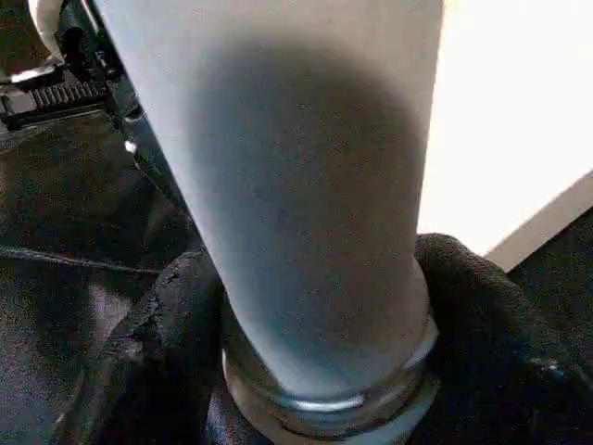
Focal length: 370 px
From the camera's point of view, is pixel <317, 413> more than 4 centimeters away? Format: JSON
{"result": true}

Need depth of pixel <333, 419> from the camera. In centimeters, please. No need to be exact. Format: JSON
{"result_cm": 8}

Report the depth value at pixel <344, 401>. In centimeters, please. No need to be exact. Format: JSON
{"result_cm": 8}

What's the range from the camera to pixel <363, 427> (centimeters)? No need to be exact. Format: JSON
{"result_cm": 8}

